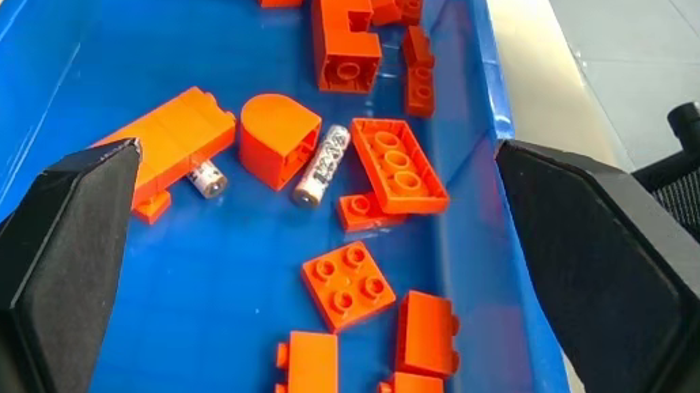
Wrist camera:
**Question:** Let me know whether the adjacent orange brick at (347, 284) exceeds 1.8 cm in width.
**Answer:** Yes.

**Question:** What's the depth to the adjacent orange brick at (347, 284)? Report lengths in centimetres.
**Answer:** 21.8 cm.

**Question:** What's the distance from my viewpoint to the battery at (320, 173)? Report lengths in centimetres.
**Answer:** 24.6 cm.

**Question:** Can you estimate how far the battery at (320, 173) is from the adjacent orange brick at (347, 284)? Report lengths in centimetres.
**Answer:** 5.2 cm.

